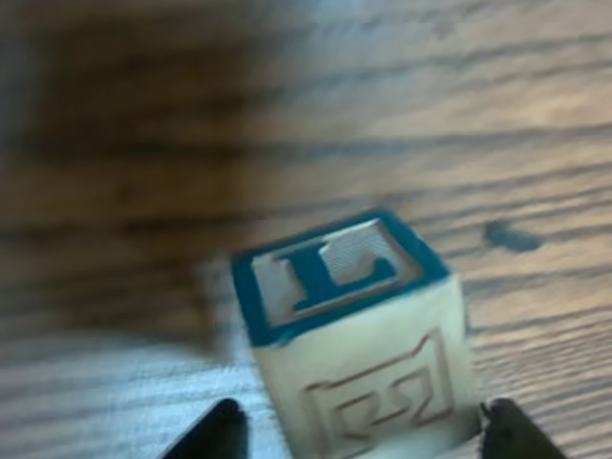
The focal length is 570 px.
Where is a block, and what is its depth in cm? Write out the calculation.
Location: (347, 289)
Opposite edges: (264, 383), (465, 320)
Size in the image = √((465 - 264)² + (383 - 320)²) = 211 px
True size ≈ 2.9 cm
Depth = focal length × true size / size in the image = 570 × 2.9 / 211 = 7.8 cm
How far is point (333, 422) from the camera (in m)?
0.078
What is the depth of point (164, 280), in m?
0.099
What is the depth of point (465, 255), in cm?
11.3
